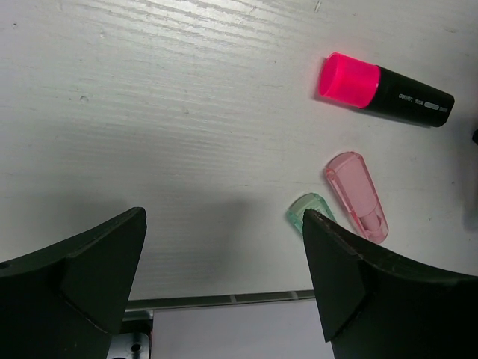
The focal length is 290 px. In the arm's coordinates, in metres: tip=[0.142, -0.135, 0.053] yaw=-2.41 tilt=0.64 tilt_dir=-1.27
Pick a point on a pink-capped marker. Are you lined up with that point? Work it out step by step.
Pink-capped marker: at (385, 93)
Spot straight below the gripper: (205, 188)
Offset right in the image ≈ 0.112 m
Offset up in the image ≈ 0.058 m
Image right, in the arm's axes = (cos(yaw), sin(yaw)) = (cos(-2.41), sin(-2.41)) = (-0.744, -0.668)
Image up, in the arm's axes = (-sin(yaw), cos(yaw)) = (0.668, -0.744)
Move = offset right × image right + offset up × image up = 0.112 × (-0.744, -0.668) + 0.058 × (0.668, -0.744) = (-0.045, -0.118) m
New position = tip + move = (0.142, -0.135) + (-0.045, -0.118) = (0.097, -0.253) m
Length of the move = √((-0.045)² + (-0.118)²) = 0.126 m
Lined up (within 0.02 m)? 0.126 ≥ 0.02, so no
